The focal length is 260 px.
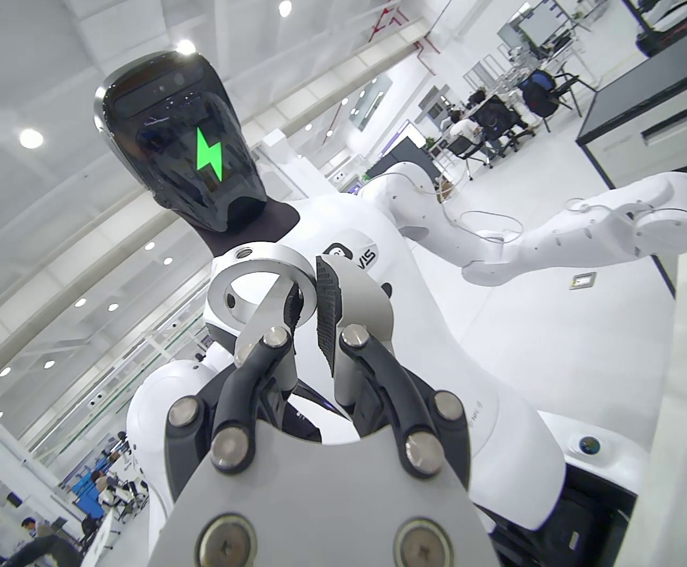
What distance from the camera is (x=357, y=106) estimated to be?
5787 millimetres

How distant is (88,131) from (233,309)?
3.859m

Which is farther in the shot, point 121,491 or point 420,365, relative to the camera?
point 121,491

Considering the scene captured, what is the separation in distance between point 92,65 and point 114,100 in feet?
10.717

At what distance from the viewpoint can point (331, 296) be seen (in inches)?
4.36

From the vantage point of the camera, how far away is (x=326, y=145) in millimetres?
6026

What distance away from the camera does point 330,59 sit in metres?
4.524

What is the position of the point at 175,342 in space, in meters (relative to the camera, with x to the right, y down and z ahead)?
(-3.179, 1.377, 5.256)

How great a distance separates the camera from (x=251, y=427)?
6.2 centimetres

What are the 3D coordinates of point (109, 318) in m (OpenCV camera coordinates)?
(-4.098, 0.788, 4.697)

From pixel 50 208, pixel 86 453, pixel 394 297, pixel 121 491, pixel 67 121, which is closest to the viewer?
pixel 394 297

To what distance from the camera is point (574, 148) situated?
220.9 cm

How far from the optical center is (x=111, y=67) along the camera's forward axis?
2259 millimetres

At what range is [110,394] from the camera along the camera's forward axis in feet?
16.127

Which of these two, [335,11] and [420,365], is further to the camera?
[335,11]

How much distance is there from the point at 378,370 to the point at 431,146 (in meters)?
5.050

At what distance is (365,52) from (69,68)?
4.664 m

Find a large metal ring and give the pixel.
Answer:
(279, 259)
